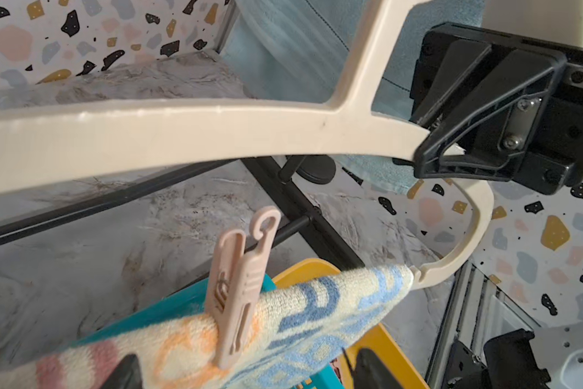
Relative to the gripper, how far over to the left or right is the pink clothespin? -> 0.004 m left
Along the approach direction, how far is the pink clothespin past the fingertips? -> about 0.047 m
